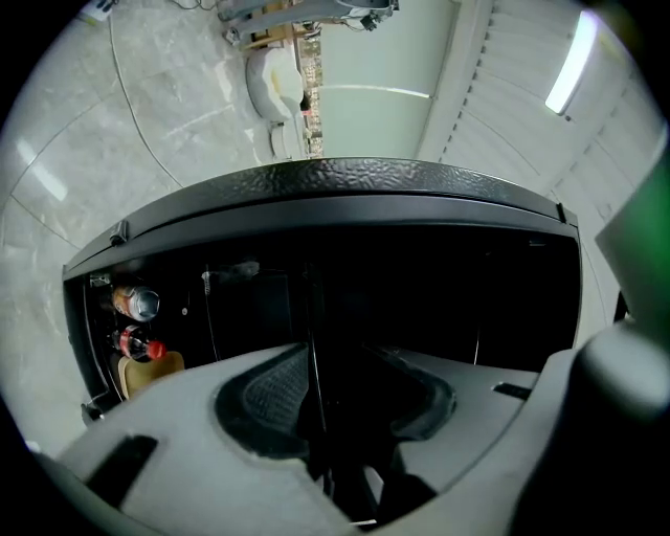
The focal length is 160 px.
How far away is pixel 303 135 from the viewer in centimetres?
208.9

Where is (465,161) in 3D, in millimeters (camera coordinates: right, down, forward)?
(2004, -1615, 1744)

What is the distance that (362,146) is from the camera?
2.466 meters

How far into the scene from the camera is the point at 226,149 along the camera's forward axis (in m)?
0.828

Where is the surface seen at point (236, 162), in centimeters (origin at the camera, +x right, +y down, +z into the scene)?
(-75.1, -79.9, 97.0)

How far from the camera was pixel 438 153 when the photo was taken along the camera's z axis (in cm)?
221.2

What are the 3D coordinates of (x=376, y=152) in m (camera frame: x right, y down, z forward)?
(0.796, -2.179, 2.572)

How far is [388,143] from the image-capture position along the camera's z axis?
2.403 metres

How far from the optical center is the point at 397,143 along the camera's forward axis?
7.826 ft

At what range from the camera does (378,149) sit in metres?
2.515

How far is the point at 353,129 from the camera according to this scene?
7.136 feet

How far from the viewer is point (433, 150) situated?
7.238ft
